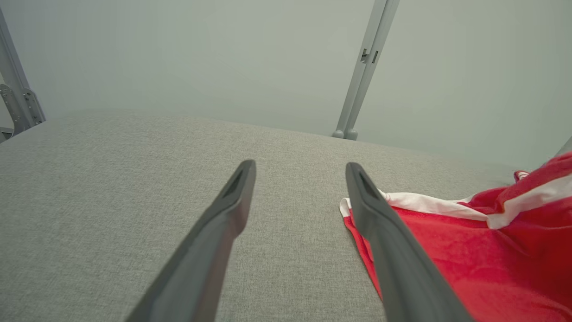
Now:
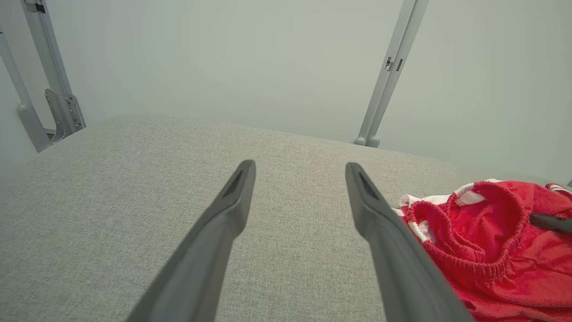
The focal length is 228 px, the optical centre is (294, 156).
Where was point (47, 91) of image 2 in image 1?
[2, 86]
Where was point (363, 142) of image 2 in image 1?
[341, 134]
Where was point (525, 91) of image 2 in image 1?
[495, 82]
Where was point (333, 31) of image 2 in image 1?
[307, 21]
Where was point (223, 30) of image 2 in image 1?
[192, 19]
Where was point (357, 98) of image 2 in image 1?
[334, 91]
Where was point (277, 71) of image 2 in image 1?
[251, 63]
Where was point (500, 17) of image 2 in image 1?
[471, 9]
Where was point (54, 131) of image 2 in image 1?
[11, 130]
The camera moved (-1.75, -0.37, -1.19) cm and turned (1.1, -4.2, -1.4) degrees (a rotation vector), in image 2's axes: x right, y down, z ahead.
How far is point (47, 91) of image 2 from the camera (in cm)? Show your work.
Same point in image 1: (2, 86)
Lens distortion: too large to triangulate
Estimated depth: about 66.3 cm
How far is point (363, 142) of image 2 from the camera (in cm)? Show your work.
Same point in image 1: (341, 134)
Lens distortion: small
Corrected for the turn = (341, 134) rotated by (-1.1, 4.2, 1.4) degrees = (359, 139)
Parallax in x = 359 - 363 = -4 px, too small to triangulate
Estimated depth: about 76.0 cm
